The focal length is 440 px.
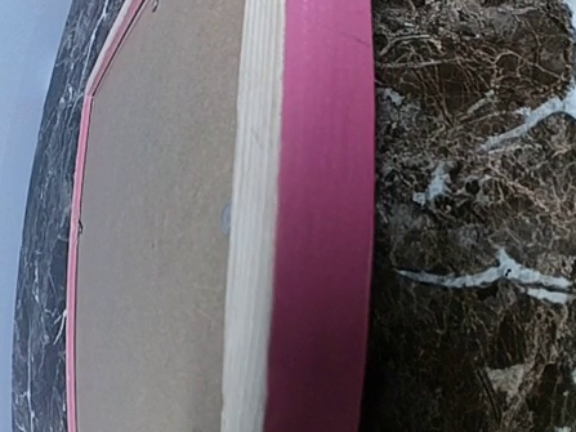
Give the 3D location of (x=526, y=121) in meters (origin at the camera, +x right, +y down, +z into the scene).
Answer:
(0.090, -0.035, 0.148)

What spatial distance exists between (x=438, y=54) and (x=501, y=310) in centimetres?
10.7

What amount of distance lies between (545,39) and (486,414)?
0.143 m

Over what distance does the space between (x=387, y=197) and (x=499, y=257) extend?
54 mm

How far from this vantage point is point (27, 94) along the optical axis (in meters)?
0.525

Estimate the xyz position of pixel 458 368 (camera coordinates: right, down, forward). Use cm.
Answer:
(6.5, 5.7, 15.3)

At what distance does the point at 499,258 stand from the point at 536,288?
1.8cm

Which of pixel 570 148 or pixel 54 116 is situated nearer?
pixel 570 148

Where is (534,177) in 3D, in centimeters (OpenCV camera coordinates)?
(9.0, -1.4, 14.4)

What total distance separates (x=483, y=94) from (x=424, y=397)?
0.121 m

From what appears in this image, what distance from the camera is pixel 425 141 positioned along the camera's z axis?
0.175 m

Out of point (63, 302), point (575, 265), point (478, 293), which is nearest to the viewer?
point (575, 265)

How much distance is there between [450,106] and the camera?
169 mm

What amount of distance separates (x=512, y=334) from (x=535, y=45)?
10.9 centimetres

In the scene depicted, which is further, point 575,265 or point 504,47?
point 504,47

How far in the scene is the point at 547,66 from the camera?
0.469 feet

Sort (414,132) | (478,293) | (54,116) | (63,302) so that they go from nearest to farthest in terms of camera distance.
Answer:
(478,293) < (414,132) < (63,302) < (54,116)

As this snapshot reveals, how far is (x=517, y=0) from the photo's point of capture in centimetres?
15.1

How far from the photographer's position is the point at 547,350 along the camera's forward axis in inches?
5.21

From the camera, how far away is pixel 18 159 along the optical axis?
528 millimetres

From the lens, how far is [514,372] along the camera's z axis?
0.139 metres

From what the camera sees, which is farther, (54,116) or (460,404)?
(54,116)

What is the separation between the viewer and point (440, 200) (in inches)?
6.62
